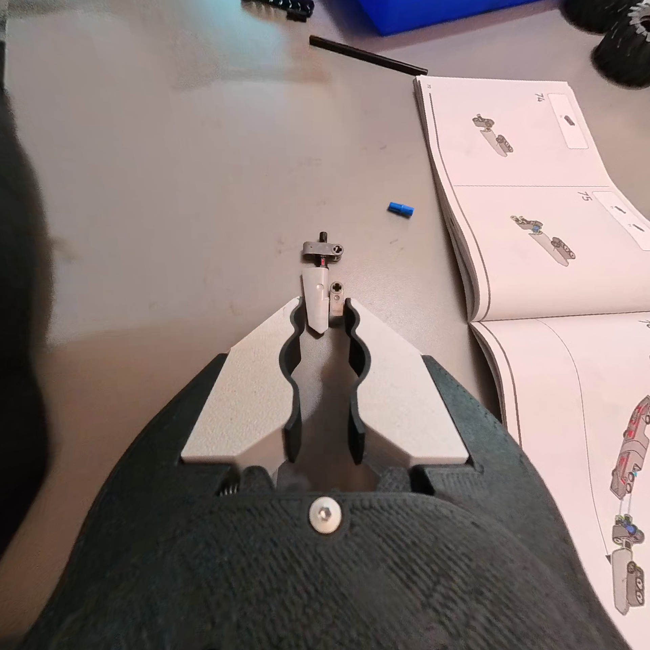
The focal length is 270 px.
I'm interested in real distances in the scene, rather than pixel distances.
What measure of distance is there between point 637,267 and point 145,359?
0.278m

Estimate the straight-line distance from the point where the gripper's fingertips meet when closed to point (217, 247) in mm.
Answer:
72

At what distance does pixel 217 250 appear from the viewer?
6.36 inches

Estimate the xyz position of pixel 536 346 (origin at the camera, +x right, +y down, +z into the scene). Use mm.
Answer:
(111, 11, 143)

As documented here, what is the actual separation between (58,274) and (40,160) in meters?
0.082

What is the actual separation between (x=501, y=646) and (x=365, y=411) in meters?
0.044

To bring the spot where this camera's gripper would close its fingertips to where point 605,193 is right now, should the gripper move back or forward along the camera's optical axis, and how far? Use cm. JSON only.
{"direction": "forward", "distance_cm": 3.3}

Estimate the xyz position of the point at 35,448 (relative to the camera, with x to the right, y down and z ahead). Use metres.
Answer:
(-0.134, 0.057, 0.126)

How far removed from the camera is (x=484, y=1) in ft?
0.750

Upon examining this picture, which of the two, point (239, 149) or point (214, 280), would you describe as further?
point (239, 149)

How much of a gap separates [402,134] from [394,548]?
0.766 ft

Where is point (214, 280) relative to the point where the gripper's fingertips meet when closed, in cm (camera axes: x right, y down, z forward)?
(-6.3, -1.1, 0.4)

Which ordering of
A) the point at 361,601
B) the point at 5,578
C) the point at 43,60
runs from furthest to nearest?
the point at 43,60 → the point at 5,578 → the point at 361,601

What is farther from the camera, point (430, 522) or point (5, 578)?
point (5, 578)

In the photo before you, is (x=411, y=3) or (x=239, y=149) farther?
(x=411, y=3)

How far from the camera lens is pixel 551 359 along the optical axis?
0.460 feet

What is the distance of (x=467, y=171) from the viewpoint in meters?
0.185

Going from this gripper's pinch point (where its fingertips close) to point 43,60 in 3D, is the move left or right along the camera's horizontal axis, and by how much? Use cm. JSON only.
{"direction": "left", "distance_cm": 19.9}

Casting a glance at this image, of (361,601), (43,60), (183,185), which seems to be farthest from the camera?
(43,60)

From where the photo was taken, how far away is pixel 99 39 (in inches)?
7.92

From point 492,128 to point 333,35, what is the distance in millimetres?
147

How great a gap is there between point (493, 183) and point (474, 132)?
47 millimetres

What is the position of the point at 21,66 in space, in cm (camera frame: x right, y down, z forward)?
(-21.0, -17.9, 18.9)

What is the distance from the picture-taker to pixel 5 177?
161 millimetres

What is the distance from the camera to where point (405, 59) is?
217 millimetres

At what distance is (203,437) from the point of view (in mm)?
67

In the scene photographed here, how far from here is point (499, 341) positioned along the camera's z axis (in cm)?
14.5
